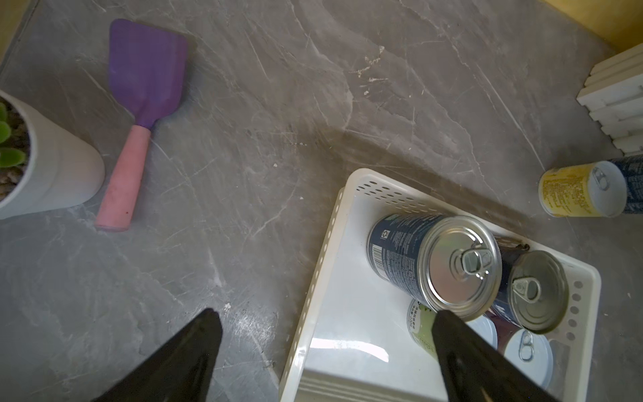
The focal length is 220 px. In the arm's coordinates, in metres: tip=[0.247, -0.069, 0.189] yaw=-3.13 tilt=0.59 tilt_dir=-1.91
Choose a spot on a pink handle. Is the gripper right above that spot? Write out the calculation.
Pink handle: pixel (119, 201)
Spot straight below the gripper: (289, 252)
Offset right in the image ≈ -0.164 m
Offset up in the image ≈ 0.055 m
Image right, in the arm's axes = (cos(yaw), sin(yaw)) = (cos(-3.13), sin(-3.13)) = (-1.000, -0.012)
Image up, in the arm's axes = (-sin(yaw), cos(yaw)) = (0.012, -1.000)
Move = offset right × image right + offset up × image up = -0.164 × (-1.000, -0.012) + 0.055 × (0.012, -1.000) = (0.165, -0.053) m
Target = tip + move = (0.247, -0.069) + (0.165, -0.053) = (0.412, -0.122) m
Distance to move = √(0.165² + (-0.053)²) = 0.173 m
Lined up (within 0.02 m)? 0.173 ≥ 0.02, so no
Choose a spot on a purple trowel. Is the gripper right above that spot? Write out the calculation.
Purple trowel: pixel (148, 52)
Spot straight below the gripper: (289, 252)
Offset right in the image ≈ -0.155 m
Offset up in the image ≈ 0.207 m
Image right, in the arm's axes = (cos(yaw), sin(yaw)) = (cos(-3.13), sin(-3.13)) = (-1.000, -0.012)
Image up, in the arm's axes = (-sin(yaw), cos(yaw)) = (0.012, -1.000)
Move = offset right × image right + offset up × image up = -0.155 × (-1.000, -0.012) + 0.207 × (0.012, -1.000) = (0.157, -0.205) m
Target = tip + move = (0.247, -0.069) + (0.157, -0.205) = (0.404, -0.274) m
Distance to move = √(0.157² + (-0.205)²) = 0.258 m
Lined up (within 0.02 m)? 0.258 ≥ 0.02, so no
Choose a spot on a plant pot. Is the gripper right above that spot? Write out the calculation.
Plant pot: pixel (63, 176)
Spot straight below the gripper: (289, 252)
Offset right in the image ≈ -0.188 m
Offset up in the image ≈ 0.072 m
Image right, in the arm's axes = (cos(yaw), sin(yaw)) = (cos(-3.13), sin(-3.13)) = (-1.000, -0.012)
Image up, in the arm's axes = (-sin(yaw), cos(yaw)) = (0.012, -1.000)
Move = offset right × image right + offset up × image up = -0.188 × (-1.000, -0.012) + 0.072 × (0.012, -1.000) = (0.189, -0.070) m
Target = tip + move = (0.247, -0.069) + (0.189, -0.070) = (0.436, -0.139) m
Distance to move = √(0.189² + (-0.070)²) = 0.202 m
Lined up (within 0.02 m)? 0.202 ≥ 0.02, so no
